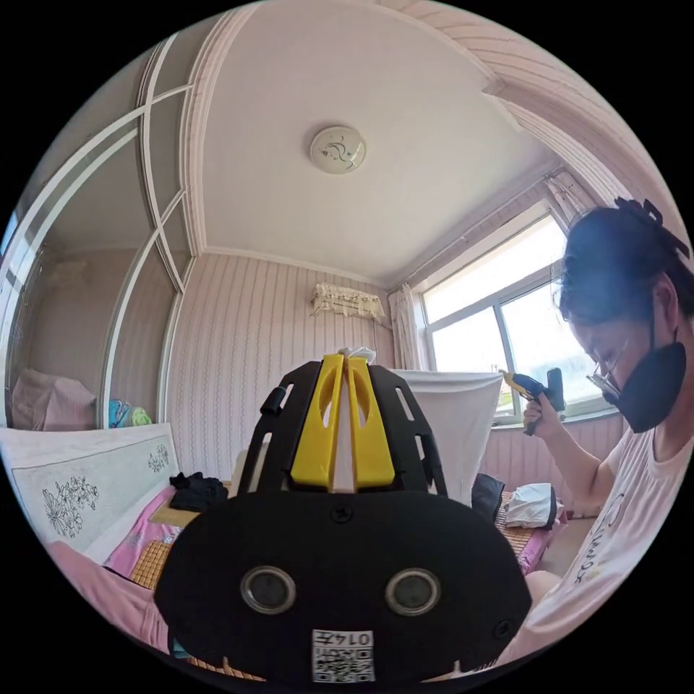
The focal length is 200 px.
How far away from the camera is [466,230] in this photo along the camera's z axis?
1.814m

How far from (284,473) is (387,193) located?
6.902 ft

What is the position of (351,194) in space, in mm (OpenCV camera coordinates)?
(20, -1428, 1508)

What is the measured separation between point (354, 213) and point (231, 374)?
191.5 cm

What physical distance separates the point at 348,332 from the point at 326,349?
0.391 metres

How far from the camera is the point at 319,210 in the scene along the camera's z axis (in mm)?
1655

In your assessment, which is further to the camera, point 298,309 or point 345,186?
point 298,309

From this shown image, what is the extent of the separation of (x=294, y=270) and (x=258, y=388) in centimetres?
144.1

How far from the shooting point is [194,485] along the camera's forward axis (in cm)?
103.2

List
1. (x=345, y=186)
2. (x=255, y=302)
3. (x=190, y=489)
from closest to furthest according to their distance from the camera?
(x=190, y=489) < (x=345, y=186) < (x=255, y=302)

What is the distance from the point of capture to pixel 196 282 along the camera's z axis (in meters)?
1.692

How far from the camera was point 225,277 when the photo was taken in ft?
6.114

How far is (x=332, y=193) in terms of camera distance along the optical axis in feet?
4.847

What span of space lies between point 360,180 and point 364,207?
0.979 ft

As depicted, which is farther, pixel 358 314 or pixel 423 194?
pixel 358 314

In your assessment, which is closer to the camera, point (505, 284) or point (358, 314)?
point (505, 284)

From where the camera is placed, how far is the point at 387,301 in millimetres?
2895

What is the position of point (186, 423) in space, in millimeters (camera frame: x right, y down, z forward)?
(-1419, 600, 1390)

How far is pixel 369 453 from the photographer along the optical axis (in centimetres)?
6.8

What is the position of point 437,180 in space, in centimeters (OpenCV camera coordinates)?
(77.6, -153.9, 131.8)

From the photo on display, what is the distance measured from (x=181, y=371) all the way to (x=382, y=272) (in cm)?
263.5

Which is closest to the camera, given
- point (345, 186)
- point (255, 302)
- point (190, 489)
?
point (190, 489)

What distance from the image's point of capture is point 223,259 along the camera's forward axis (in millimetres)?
1894
